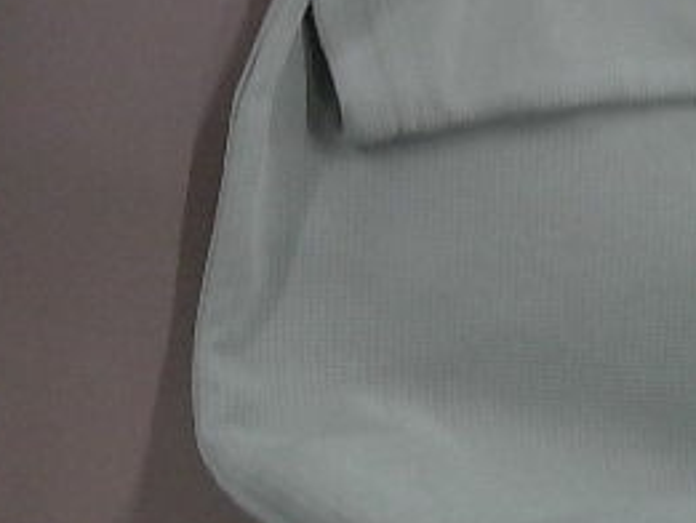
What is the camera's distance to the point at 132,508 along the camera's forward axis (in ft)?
1.154

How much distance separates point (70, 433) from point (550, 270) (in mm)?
143

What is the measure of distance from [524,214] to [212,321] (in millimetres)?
95

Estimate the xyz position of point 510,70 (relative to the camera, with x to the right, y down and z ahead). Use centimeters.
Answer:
(4.8, -5.6, 35.8)

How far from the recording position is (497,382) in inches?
14.21

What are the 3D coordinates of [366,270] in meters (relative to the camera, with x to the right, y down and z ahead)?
(0.005, 0.003, 0.356)

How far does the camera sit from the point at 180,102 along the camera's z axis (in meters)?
0.350

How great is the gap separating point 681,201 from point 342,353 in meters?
0.109

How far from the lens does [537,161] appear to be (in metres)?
0.359

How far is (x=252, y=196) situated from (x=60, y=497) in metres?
0.098

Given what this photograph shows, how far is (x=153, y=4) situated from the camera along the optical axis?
34.8 centimetres

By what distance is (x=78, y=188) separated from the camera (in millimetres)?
348

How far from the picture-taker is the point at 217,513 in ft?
1.162

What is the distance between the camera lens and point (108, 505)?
0.351 m

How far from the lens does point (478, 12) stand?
35.7cm

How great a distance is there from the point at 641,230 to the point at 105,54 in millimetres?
163

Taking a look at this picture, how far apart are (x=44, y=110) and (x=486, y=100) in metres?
0.125

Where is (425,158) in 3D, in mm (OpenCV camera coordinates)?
(22, -30, 357)
